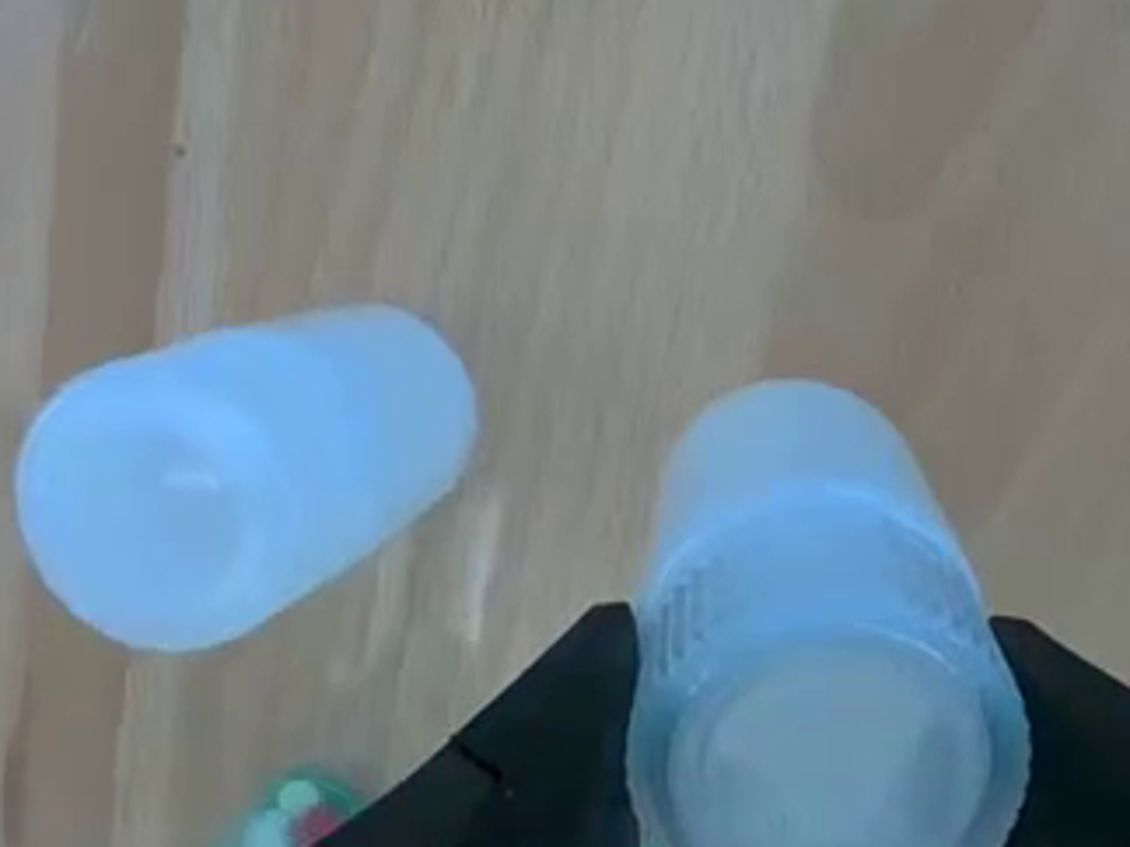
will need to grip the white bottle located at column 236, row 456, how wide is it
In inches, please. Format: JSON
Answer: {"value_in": 1.2}
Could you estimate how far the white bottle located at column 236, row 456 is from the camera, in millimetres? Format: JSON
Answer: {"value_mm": 117}
